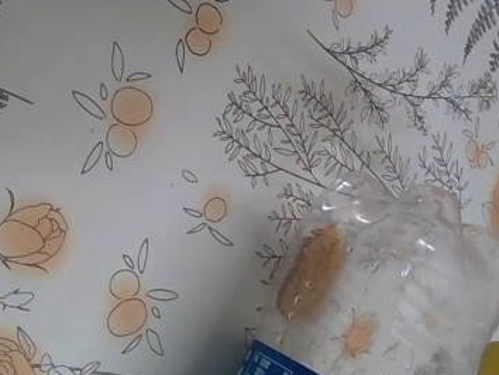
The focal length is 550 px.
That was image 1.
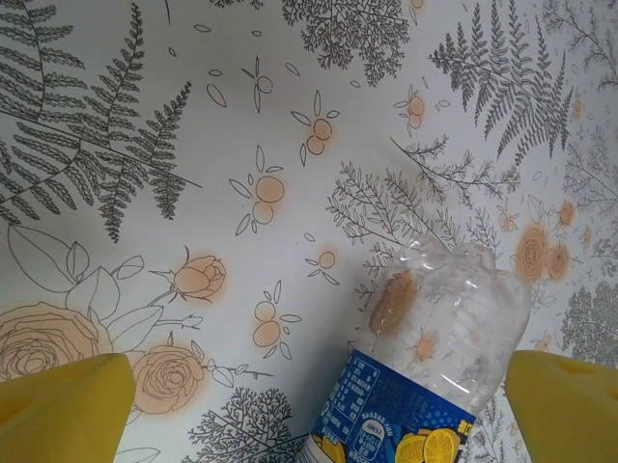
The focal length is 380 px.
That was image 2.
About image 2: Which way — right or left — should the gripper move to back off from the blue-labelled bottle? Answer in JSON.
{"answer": "left"}
